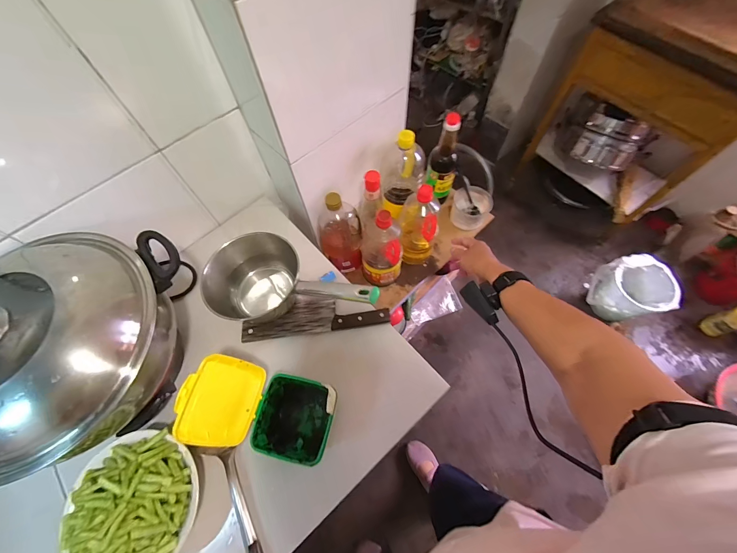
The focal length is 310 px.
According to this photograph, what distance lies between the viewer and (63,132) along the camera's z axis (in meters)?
0.46

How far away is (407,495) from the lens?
3.396 ft

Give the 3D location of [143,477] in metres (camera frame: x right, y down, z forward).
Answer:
(-0.320, 0.286, 0.443)

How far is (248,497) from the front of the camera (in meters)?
0.50

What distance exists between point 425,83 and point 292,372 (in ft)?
6.06

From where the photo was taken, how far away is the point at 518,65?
50.25 inches

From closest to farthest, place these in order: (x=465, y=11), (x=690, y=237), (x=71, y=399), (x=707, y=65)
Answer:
(x=71, y=399) < (x=707, y=65) < (x=690, y=237) < (x=465, y=11)

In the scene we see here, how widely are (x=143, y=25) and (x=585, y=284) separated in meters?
1.59

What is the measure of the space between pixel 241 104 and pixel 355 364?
0.53 m

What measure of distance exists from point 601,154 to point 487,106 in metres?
0.55

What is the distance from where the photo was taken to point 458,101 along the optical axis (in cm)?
162.9

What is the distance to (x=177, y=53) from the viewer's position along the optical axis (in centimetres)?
46.2

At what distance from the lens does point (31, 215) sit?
483mm

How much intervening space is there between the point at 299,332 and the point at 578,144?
4.769ft

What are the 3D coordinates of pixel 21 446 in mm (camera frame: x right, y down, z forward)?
(-432, 212, 389)

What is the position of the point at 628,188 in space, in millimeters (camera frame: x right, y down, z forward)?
(1116, -379, 1339)

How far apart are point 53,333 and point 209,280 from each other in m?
0.21

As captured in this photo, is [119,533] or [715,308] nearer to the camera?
[119,533]

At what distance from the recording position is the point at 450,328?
130.6 cm

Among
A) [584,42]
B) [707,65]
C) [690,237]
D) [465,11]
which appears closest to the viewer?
[707,65]

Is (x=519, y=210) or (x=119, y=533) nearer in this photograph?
(x=119, y=533)

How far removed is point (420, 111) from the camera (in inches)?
70.25

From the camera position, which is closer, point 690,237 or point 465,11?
point 690,237
